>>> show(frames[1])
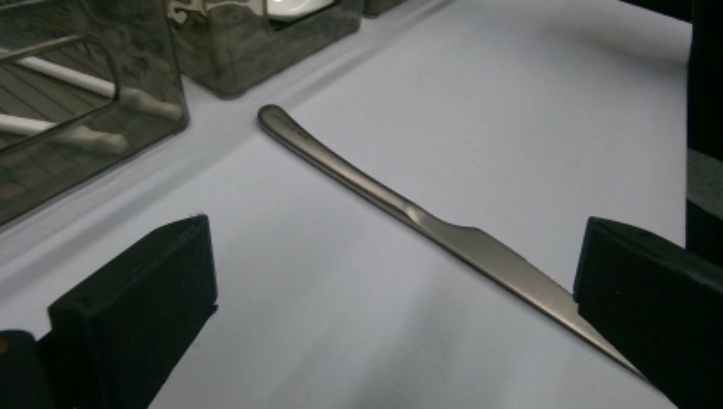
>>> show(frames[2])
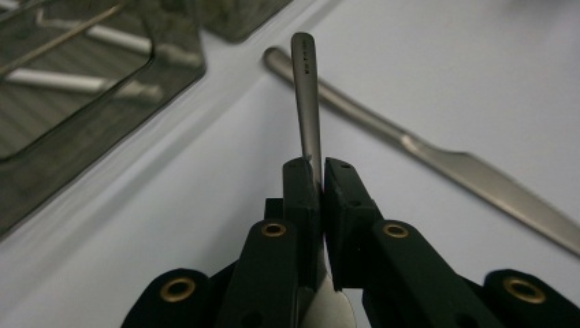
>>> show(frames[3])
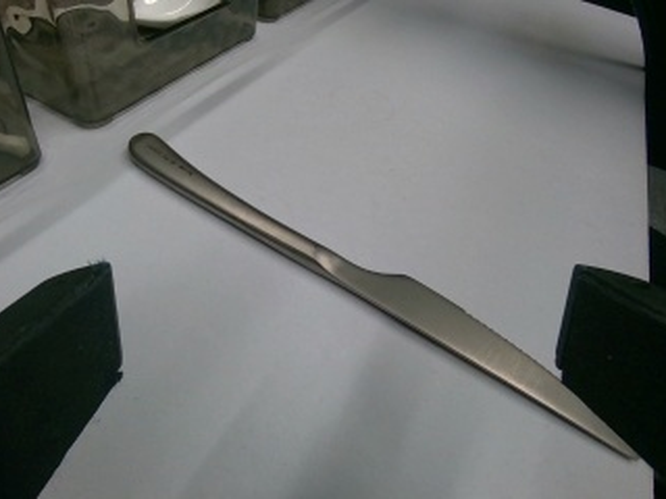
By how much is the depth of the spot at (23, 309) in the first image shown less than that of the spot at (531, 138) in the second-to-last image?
4.2 cm.

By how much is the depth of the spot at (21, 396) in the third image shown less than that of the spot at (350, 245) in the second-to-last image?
2.2 cm.

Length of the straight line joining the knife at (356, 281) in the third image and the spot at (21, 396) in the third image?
13.5 cm.

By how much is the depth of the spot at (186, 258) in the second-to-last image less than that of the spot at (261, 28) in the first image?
7.9 cm.

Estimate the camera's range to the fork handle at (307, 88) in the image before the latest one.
12.7 cm.

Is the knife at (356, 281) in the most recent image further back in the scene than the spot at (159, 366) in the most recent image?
Yep.

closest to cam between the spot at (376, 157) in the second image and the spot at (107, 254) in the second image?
The spot at (107, 254) in the second image.

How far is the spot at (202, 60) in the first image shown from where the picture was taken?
21.5 cm.

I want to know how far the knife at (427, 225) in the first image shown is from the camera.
18.1 cm.

